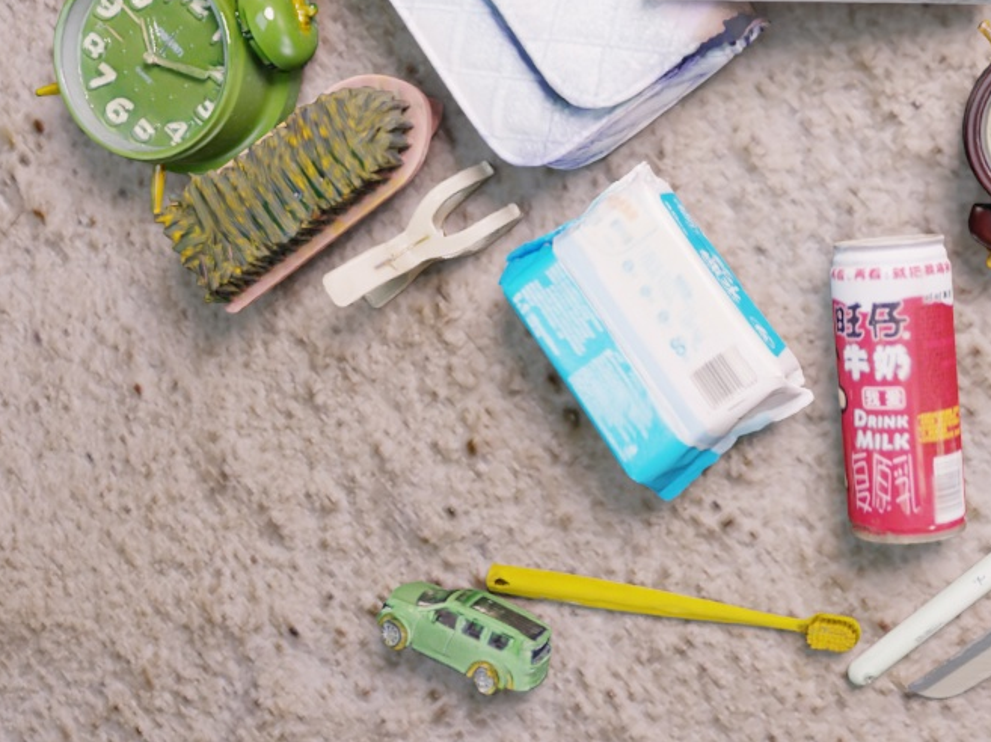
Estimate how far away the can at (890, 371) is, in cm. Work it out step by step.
Edge pixels: (888, 237), (907, 544)
Physical size across the line of sight ~ 13.8 cm
Size in pixels = sqrt((907 - 888)**2 + (544 - 237)**2) = 308 px
Focal length ~ 1380 px
Depth = focal length * physical size / size in pixels = 1380 * 13.8 / 308 = 61.8 cm
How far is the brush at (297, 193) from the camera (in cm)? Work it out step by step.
Edge pixels: (186, 268), (423, 91)
Physical size across the line of sight ~ 14.4 cm
Size in pixels = sqrt((423 - 186)**2 + (268 - 91)**2) = 296 px
Depth = focal length * physical size / size in pixels = 1380 * 14.4 / 296 = 67.1 cm
